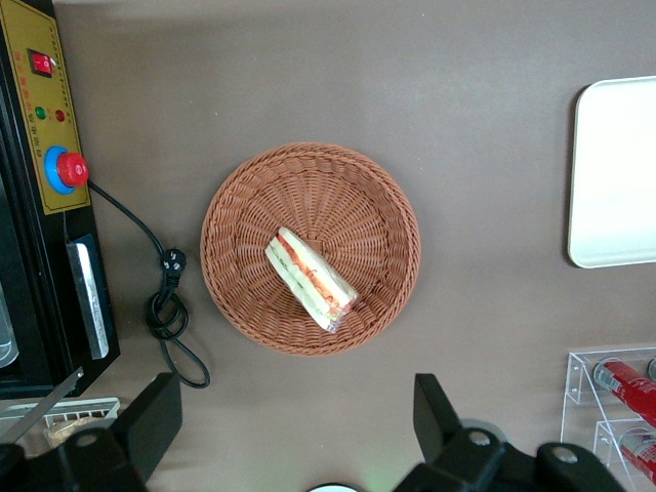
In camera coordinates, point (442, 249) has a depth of 59 cm.
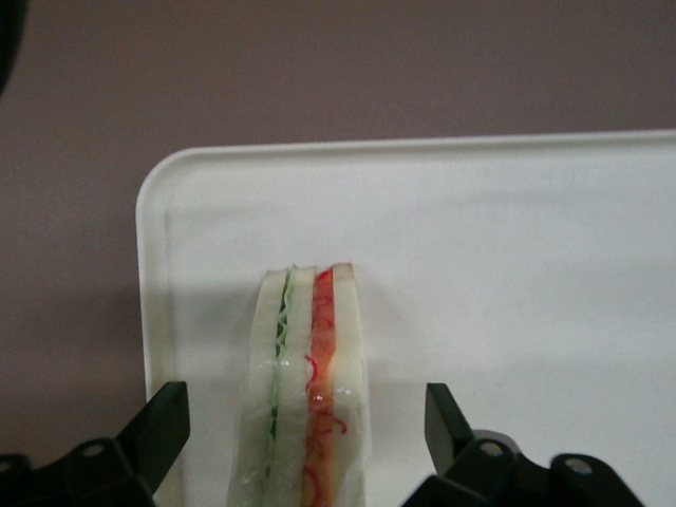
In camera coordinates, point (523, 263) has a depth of 22 cm.
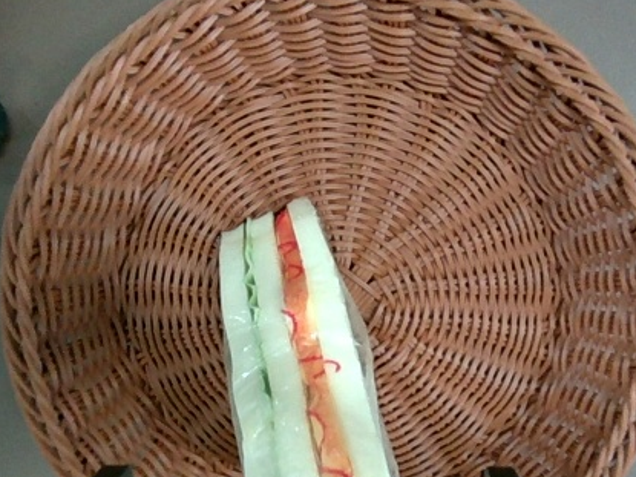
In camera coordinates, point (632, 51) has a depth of 29 cm.
